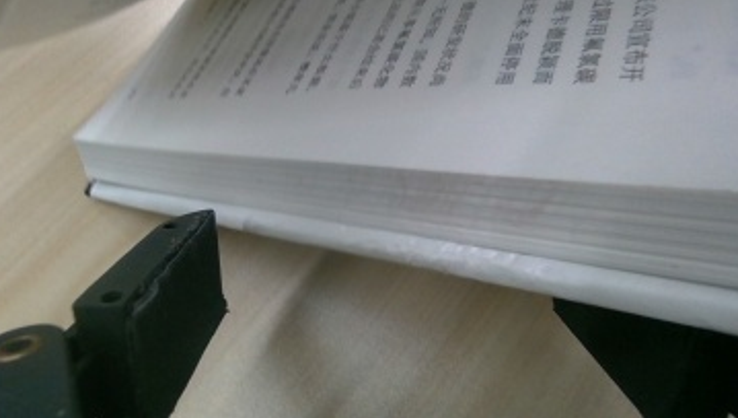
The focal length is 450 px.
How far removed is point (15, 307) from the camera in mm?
134

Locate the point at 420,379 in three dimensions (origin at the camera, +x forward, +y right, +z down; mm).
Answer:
(116, 13, 44)

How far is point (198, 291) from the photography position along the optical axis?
0.269 feet

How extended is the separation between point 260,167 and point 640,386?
7.6 centimetres

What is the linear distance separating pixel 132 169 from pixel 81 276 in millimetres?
47

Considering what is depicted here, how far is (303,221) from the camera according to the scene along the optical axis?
0.310 feet

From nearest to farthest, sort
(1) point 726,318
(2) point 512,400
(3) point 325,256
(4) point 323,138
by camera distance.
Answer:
(1) point 726,318 < (4) point 323,138 < (2) point 512,400 < (3) point 325,256

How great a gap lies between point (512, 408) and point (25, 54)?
227mm

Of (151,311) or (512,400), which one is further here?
(512,400)

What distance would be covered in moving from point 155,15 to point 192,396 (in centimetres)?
15.5

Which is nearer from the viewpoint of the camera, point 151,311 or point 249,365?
point 151,311

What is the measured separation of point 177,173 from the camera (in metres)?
0.106

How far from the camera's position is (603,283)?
66 millimetres

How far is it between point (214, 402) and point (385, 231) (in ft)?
0.237

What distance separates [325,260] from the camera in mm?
132

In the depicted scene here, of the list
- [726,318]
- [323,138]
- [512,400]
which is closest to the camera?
[726,318]

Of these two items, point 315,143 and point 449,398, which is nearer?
point 315,143

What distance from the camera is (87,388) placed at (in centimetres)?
6.0

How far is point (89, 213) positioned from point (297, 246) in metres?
0.076

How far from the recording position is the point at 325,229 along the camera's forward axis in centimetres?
9.2

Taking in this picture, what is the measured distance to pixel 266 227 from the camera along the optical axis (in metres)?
0.098

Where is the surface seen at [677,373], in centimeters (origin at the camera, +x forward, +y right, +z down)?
(6.3, 4.2, 2.2)

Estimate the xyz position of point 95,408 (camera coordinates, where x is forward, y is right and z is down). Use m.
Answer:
(0.061, -0.039, 0.028)
